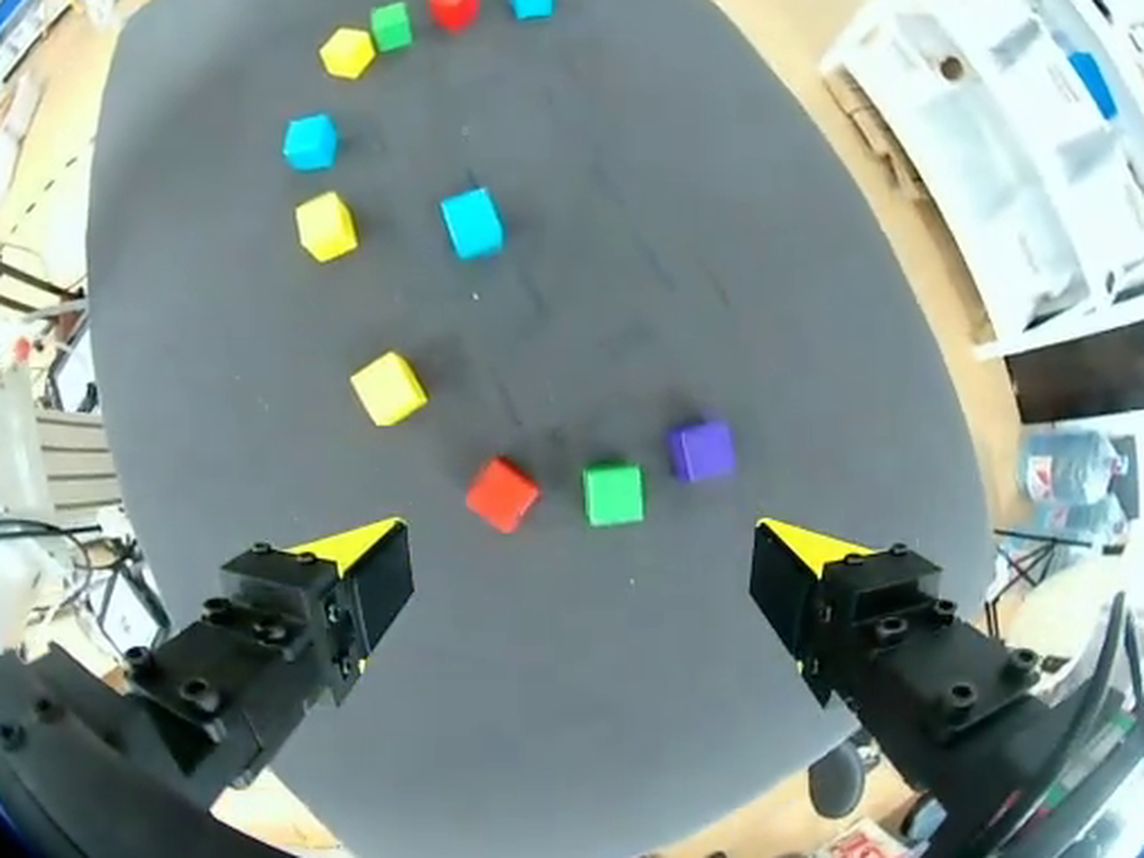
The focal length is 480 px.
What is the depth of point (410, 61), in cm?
32.0
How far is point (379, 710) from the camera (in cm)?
24.0
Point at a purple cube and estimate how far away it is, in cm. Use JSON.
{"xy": [701, 449], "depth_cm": 27.1}
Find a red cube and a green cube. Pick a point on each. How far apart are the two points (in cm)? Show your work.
Red cube: at (501, 494), depth ~ 25.1 cm
Green cube: at (615, 483), depth ~ 26.1 cm
Offset in the image plane ~ 6.3 cm
Depth offset = 26.1 - 25.1 = 1.0 cm
Straight-line distance = sqrt(offset in the image plane**2 + depth offset**2) = sqrt(6.3**2 + 1.0**2) = 6.4 cm
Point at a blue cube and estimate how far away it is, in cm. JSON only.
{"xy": [476, 230], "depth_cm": 27.3}
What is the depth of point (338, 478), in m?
0.27
